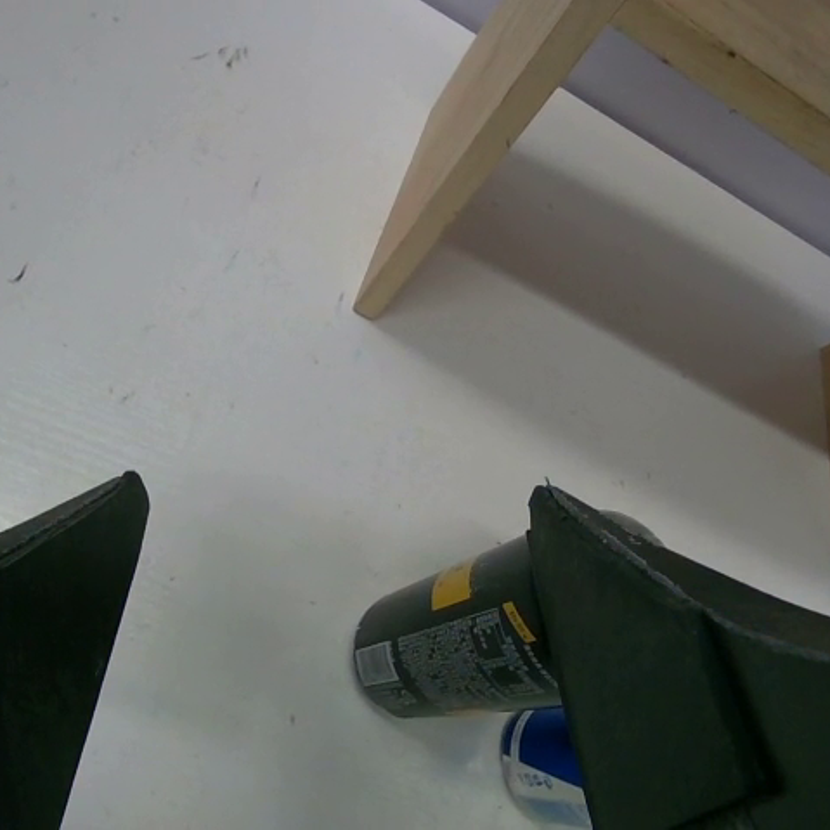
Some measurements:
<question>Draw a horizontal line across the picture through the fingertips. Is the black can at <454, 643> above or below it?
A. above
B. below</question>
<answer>B.</answer>
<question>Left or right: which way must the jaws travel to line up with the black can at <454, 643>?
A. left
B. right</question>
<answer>B.</answer>
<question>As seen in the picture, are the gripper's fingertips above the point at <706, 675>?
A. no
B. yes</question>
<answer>B.</answer>
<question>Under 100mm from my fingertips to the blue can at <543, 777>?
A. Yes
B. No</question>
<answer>B.</answer>
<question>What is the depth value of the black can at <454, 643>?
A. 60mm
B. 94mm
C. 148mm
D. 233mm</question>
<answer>D.</answer>
